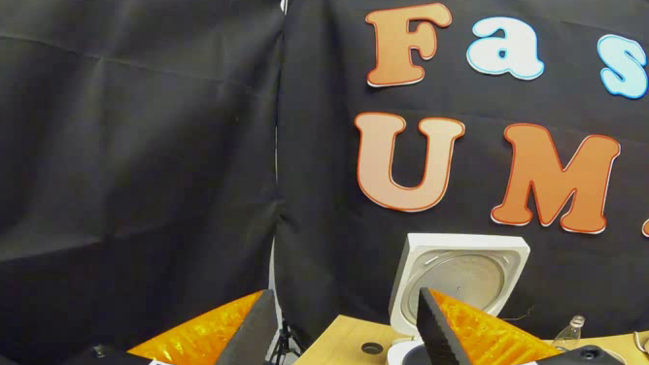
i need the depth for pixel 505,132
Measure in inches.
Roughly 28 inches.

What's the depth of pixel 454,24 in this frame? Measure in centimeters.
Roughly 79 centimeters.

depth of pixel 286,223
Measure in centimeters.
Roughly 111 centimeters.

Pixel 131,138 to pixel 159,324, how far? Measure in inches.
Roughly 21 inches.

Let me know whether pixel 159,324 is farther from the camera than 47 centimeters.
Yep.

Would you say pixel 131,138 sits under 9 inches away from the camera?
Nope.

